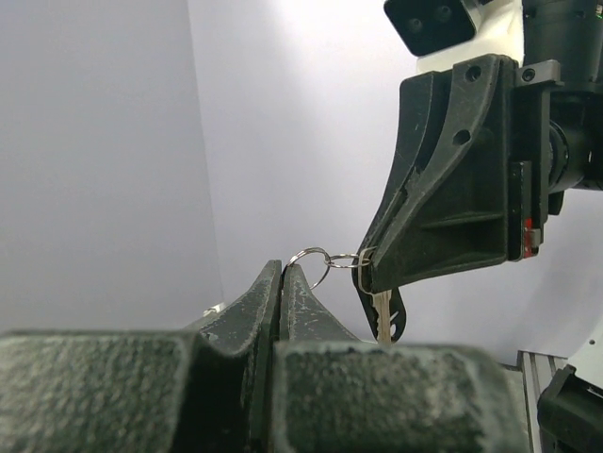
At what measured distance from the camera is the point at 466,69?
175 mm

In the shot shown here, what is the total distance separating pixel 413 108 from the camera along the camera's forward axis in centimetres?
19.8

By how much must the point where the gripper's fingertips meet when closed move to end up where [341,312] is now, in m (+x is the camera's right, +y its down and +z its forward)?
(0.093, 0.173, 0.699)

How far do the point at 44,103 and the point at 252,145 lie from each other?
1.309 feet

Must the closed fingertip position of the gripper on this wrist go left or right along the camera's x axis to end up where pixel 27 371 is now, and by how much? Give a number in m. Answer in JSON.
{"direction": "left", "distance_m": 0.025}

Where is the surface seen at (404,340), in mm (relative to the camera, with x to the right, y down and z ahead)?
(225, 240, 795)

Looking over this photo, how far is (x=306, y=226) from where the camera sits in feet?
2.75

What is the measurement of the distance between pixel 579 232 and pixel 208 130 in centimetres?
78.5

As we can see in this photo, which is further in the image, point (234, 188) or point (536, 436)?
point (234, 188)

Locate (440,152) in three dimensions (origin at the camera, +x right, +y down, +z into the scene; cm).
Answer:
(6.6, -3.6, 17.3)

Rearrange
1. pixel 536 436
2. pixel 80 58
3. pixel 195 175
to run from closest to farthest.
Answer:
pixel 536 436
pixel 80 58
pixel 195 175

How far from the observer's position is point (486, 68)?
0.17 meters

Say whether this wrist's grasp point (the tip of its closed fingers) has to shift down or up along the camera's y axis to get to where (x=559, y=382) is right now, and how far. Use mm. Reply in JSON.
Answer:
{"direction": "down", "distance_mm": 149}

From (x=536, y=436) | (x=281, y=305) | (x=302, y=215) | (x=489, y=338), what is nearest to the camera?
(x=281, y=305)

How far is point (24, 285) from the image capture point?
0.59 metres

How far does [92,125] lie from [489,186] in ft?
2.29

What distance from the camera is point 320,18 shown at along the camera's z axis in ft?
2.33

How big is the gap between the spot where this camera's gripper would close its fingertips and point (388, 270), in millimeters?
37

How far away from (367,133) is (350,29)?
0.19 m

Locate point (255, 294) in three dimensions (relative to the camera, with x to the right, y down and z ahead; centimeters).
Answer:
(-1.3, 1.9, 10.6)

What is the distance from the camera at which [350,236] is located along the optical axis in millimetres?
794

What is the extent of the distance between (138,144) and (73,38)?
209mm

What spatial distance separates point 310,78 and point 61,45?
0.44 metres

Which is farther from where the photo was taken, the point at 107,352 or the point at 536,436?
the point at 536,436

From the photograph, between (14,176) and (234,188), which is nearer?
(14,176)

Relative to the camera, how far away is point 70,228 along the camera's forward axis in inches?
25.48

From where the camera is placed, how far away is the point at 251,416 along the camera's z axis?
6.1 cm
